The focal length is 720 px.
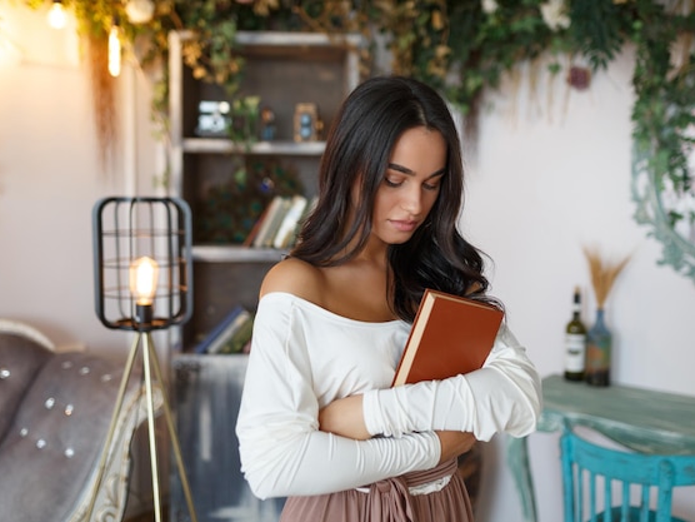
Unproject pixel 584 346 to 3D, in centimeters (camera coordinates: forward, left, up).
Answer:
(257, -85, -30)

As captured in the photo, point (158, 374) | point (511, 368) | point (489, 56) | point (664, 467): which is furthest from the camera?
point (489, 56)

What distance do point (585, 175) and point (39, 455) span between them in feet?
6.85

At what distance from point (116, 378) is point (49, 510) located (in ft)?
1.47

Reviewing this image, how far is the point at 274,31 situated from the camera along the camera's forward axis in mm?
2989

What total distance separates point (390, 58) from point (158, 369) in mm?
1630

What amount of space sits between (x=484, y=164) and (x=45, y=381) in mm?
1818

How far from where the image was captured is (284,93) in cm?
314

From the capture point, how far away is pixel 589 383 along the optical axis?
2551 millimetres

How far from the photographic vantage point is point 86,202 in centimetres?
302

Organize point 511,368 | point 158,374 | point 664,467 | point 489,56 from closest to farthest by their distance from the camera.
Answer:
point 511,368, point 664,467, point 158,374, point 489,56

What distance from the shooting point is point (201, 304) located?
10.4 ft

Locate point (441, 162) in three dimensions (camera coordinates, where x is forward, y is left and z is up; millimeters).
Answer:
(1243, -163, 170)

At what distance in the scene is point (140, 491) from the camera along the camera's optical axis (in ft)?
10.2

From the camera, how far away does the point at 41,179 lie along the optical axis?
289cm

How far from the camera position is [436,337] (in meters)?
1.17

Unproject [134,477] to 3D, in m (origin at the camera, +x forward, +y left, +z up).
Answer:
(3.09, 0.90, -0.92)

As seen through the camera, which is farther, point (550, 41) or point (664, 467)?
point (550, 41)

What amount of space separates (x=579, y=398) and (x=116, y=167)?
6.82 ft

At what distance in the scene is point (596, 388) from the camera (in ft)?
8.27

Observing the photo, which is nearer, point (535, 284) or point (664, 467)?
point (664, 467)

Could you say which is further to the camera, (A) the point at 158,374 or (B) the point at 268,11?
(B) the point at 268,11

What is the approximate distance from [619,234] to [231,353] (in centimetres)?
155
